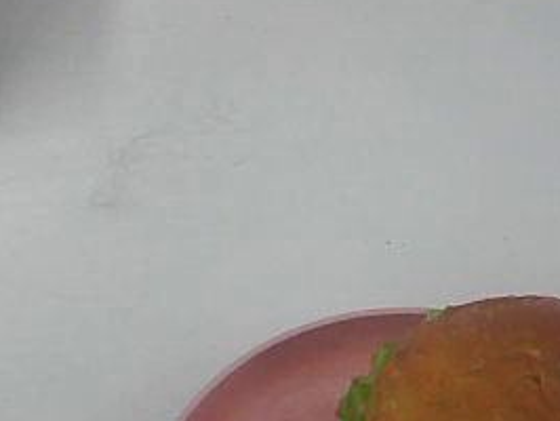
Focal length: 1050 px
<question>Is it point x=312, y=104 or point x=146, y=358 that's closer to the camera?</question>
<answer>point x=146, y=358</answer>
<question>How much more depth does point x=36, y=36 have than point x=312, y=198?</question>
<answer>87 mm</answer>
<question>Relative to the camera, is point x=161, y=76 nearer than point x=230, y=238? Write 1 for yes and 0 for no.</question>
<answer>0</answer>
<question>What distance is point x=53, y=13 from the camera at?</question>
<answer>610 mm</answer>
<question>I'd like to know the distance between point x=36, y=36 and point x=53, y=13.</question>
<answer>22 mm</answer>
